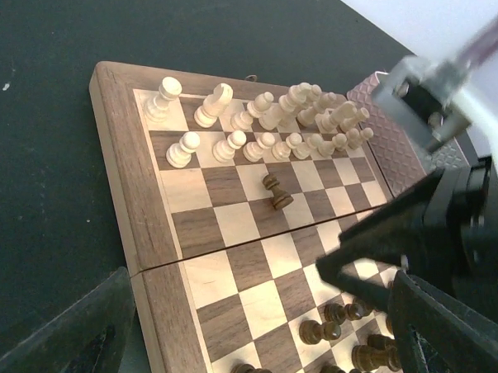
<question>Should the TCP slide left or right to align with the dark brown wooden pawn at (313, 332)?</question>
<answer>Right, judging by the image.</answer>
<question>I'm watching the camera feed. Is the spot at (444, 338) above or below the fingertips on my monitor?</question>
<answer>In the photo, the spot at (444, 338) is below the fingertips.</answer>
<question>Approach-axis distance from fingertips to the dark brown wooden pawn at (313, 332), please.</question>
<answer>The dark brown wooden pawn at (313, 332): 8 cm.</answer>
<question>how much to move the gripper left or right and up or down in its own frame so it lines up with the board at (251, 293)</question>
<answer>It's 1 cm left and 9 cm down.</answer>
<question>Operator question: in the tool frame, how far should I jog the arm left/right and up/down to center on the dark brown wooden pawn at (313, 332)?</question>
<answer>Go 3 cm right and 11 cm down.</answer>
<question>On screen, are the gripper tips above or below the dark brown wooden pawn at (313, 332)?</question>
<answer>In the photo, the gripper tips are above the dark brown wooden pawn at (313, 332).</answer>
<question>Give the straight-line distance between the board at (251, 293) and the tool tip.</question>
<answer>Approximately 12 cm.</answer>
